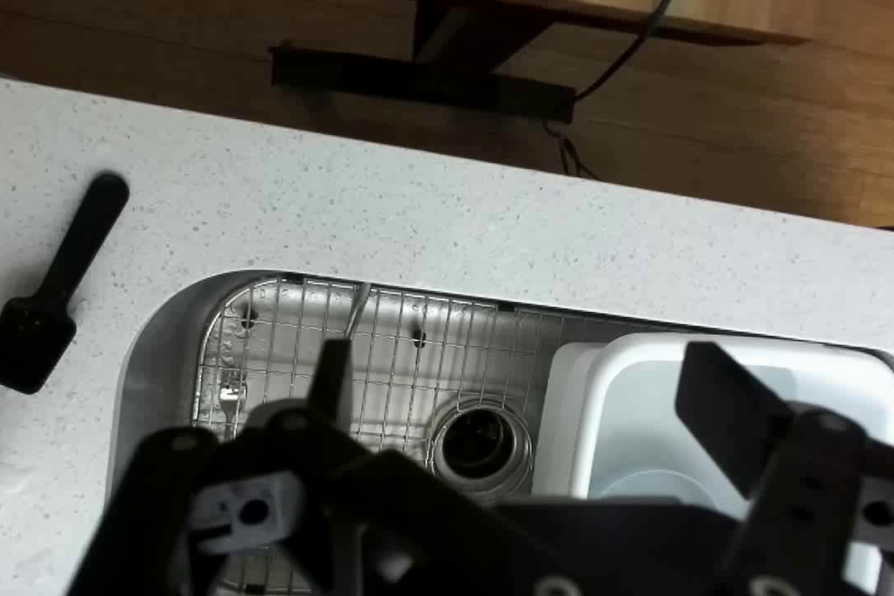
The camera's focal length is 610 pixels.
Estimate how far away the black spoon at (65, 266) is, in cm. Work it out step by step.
Actual span ≈ 15.2 cm
Opposite edges: (6, 386), (112, 174)
Span in pixels = √((112 − 6)² + (386 − 174)²) = 237 px
Distance = focal length × actual span ÷ span in pixels = 610 × 15.2 ÷ 237 = 39.1 cm
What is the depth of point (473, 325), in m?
0.70
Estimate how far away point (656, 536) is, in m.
0.09
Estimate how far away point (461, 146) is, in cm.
134.6
